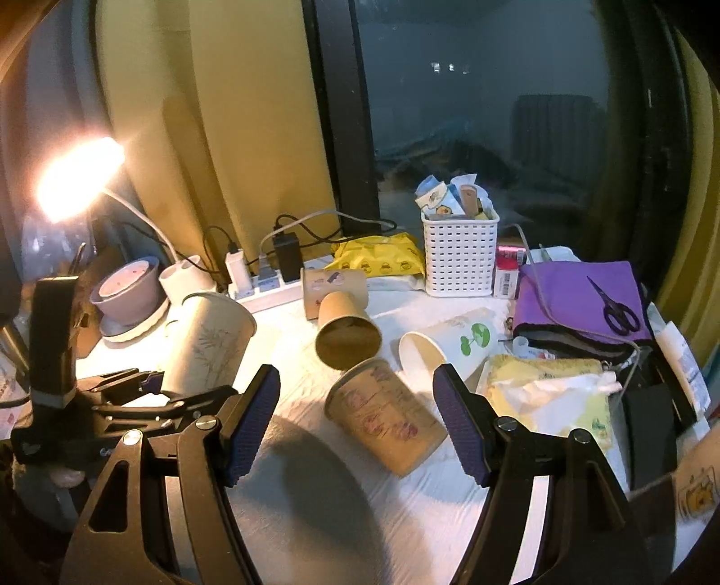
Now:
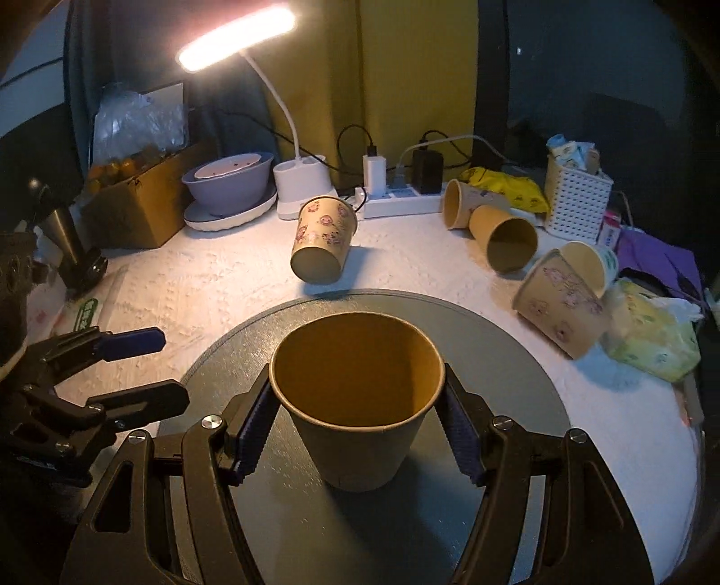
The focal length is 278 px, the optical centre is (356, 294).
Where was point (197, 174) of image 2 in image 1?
[102, 290]
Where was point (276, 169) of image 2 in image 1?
[161, 277]
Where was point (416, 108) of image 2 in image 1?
[267, 193]
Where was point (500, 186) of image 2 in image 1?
[361, 258]
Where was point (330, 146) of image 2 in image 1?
[200, 247]
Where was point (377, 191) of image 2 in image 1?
[242, 288]
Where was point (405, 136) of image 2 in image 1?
[263, 224]
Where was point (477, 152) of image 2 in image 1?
[344, 219]
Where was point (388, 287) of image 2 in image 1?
hidden
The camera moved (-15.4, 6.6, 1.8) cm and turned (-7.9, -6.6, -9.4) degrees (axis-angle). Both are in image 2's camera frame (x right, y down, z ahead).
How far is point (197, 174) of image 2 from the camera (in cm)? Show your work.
Match in image 1: (102, 290)
Lens distortion: too large to triangulate
Depth: about 38.3 cm
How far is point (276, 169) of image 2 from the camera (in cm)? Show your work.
Match in image 1: (161, 277)
Lens distortion: too large to triangulate
Depth: about 42.3 cm
